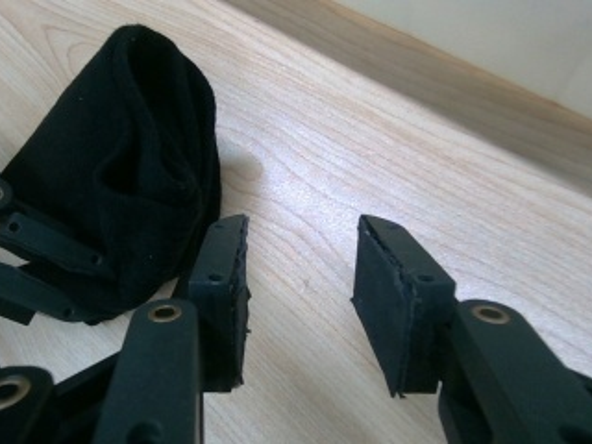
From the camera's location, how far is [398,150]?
0.502 ft

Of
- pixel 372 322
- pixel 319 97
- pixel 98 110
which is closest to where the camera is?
pixel 372 322

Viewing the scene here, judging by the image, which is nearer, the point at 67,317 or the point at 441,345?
the point at 441,345

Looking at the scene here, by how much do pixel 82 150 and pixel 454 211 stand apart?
12.5cm

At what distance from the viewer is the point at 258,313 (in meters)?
0.144

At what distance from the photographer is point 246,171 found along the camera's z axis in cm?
16.4

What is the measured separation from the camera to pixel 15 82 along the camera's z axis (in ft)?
0.702

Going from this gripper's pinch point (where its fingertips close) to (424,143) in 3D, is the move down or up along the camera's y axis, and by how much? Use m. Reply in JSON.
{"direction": "up", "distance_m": 0.035}

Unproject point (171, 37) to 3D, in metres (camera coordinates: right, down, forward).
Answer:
(-0.063, -0.093, 0.197)

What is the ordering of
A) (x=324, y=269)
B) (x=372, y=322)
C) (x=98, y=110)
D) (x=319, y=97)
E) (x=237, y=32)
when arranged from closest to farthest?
(x=372, y=322) < (x=98, y=110) < (x=324, y=269) < (x=319, y=97) < (x=237, y=32)

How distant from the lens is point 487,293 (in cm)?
13.2

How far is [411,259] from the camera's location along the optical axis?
78 millimetres

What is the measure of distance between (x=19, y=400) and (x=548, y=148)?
160 mm

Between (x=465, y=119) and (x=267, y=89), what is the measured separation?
80 millimetres

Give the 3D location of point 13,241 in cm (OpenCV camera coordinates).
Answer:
(-8.8, 0.6, 11.8)

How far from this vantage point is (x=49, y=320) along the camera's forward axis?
161 millimetres

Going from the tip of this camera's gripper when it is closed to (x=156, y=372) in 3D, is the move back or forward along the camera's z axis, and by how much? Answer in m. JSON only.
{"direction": "back", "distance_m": 0.060}

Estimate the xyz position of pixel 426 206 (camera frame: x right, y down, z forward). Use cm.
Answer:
(4.5, -0.6, 14.4)

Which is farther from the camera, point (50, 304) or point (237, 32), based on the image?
point (237, 32)

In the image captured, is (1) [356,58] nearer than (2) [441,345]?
No

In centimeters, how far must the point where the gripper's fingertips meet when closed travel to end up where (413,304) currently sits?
4.7

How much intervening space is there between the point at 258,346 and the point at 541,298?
9.2 centimetres

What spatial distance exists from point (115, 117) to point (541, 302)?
14.2 cm

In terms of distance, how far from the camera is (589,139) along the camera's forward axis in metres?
0.140

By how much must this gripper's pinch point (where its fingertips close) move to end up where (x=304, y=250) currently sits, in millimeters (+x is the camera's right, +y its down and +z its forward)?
(2, 4, 36)

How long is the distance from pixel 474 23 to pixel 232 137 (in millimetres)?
97

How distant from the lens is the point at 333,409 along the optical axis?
0.425ft
